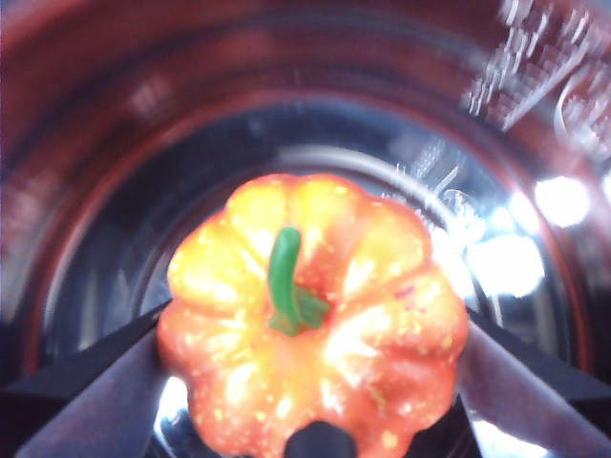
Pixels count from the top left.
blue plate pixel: Blue plate not visible.
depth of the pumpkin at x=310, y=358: 10 cm.
